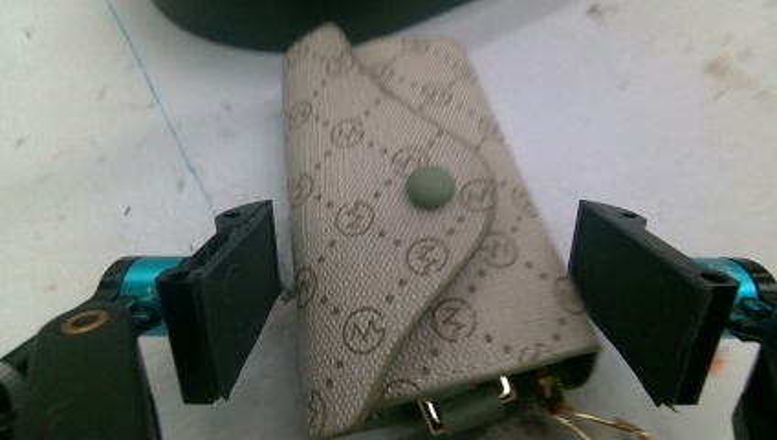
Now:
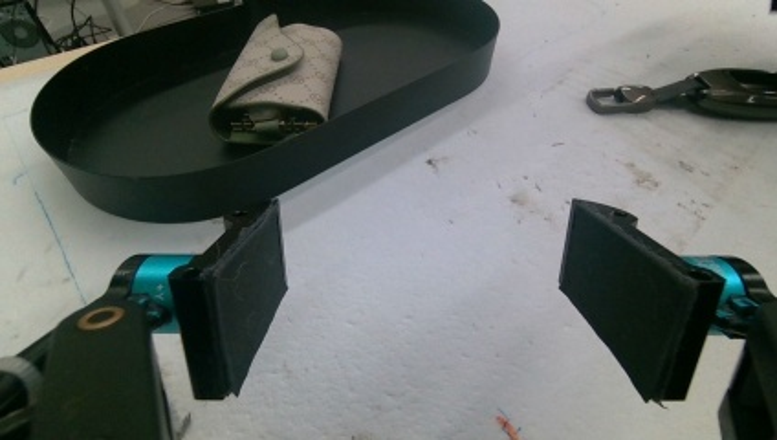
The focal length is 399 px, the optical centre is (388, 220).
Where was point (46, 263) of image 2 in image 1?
[128, 84]
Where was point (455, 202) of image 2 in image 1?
[628, 63]
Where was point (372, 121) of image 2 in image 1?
out of view
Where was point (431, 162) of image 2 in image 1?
[593, 12]
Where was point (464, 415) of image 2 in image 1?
hidden
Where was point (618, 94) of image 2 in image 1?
out of view
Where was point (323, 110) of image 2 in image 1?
out of view
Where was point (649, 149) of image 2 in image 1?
out of view
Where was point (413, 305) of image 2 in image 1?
[573, 183]
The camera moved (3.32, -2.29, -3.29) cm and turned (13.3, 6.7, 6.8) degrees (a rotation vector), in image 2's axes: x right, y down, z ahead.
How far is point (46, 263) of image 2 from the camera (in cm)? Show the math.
In image 1: (128, 84)
Lens distortion: small
With the camera's turn undone = (128, 84) rotated by (-13.3, -6.7, -6.8) degrees = (59, 209)
Parallax in y = 209 - 263 = -54 px
Pixels from centre = 209 - 220 = -11 px
Depth = (focal length * move down - pixels from centre * move ahead) / parallax = (399 * (-2.29) - (-11) * (-3.29)) / (-54) = (-913.71 - 36.19) / (-54) = -949.9 / (-54) = 17.6 cm
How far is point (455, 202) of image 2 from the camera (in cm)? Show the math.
In image 1: (628, 63)
Lens distortion: small
With the camera's turn undone = (628, 63) rotated by (-13.3, -6.7, -6.8) degrees = (543, 147)
Parallax in x = 543 - 455 = 88 px
Pixels from centre = 543 - 388 = 155 px
Depth = (focal length * move right - pixels from centre * move ahead) / parallax = (399 * 3.32 - 155 * (-3.29)) / 88 = (1324.68 - (-509.95)) / 88 = 1834.63 / 88 = 20.8 cm
